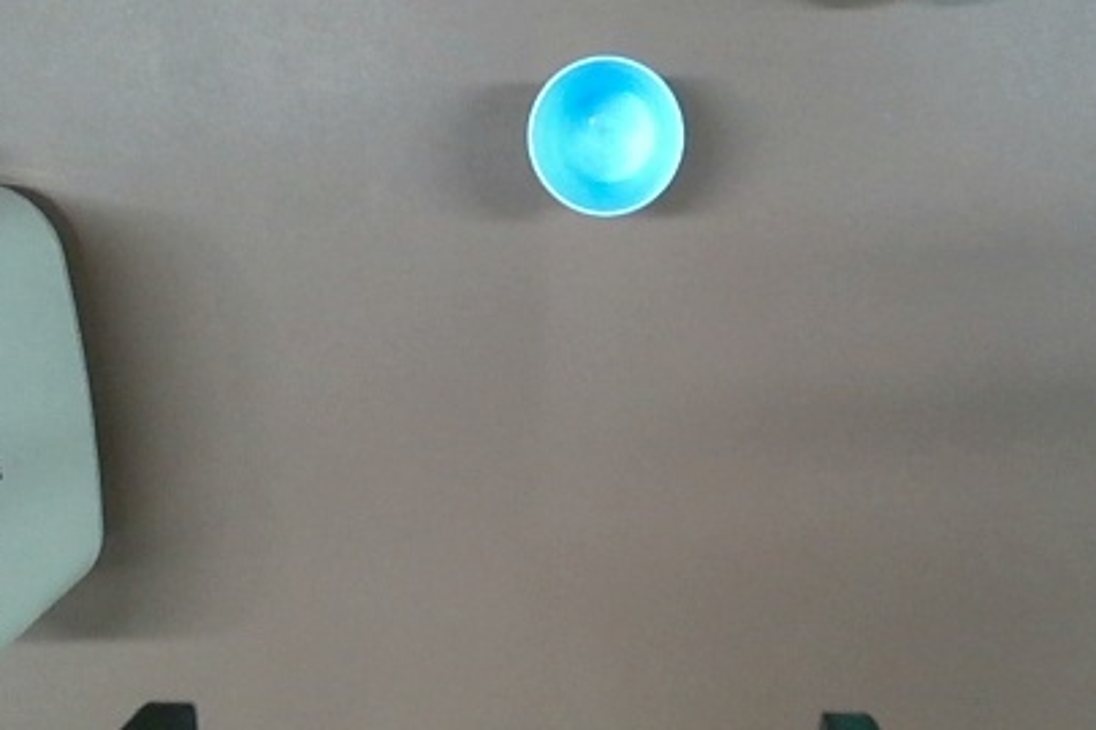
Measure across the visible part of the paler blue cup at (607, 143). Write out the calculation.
True span ≈ 8.2 cm
Opposite edges: (607, 55), (607, 215)
Span in pixels = 215 − 55 = 160 px
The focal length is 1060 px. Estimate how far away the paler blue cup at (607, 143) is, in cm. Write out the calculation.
Distance = focal length × true span ÷ span in pixels = 1060 × 8.2 ÷ 160 = 54.3 cm
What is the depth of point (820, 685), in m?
0.674
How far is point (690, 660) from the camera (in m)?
0.672
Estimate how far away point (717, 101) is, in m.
0.595
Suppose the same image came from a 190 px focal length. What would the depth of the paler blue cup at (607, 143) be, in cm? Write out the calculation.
Distance = focal length × true span ÷ span in pixels = 190 × 8.2 ÷ 160 = 9.7 cm
